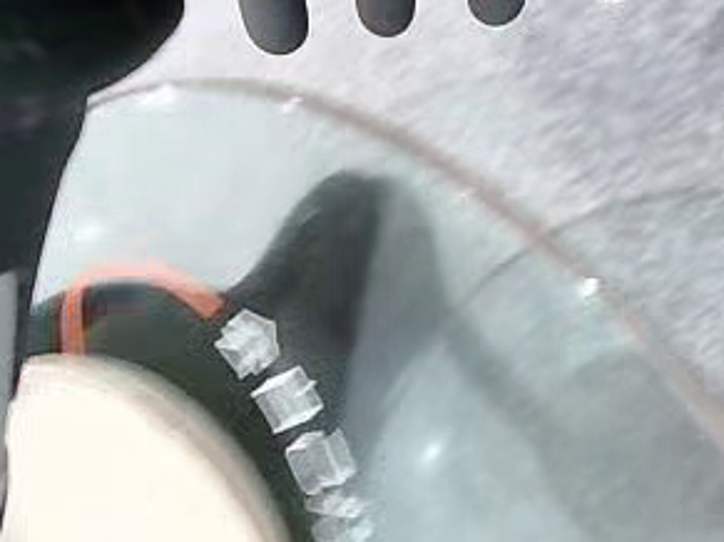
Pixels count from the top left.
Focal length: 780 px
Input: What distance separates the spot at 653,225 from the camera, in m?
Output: 0.637
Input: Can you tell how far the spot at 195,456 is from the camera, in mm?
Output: 355
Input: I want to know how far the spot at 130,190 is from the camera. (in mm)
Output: 366
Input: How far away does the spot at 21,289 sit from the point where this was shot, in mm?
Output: 65
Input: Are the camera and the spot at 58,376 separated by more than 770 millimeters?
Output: No
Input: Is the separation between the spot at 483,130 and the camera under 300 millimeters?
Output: No
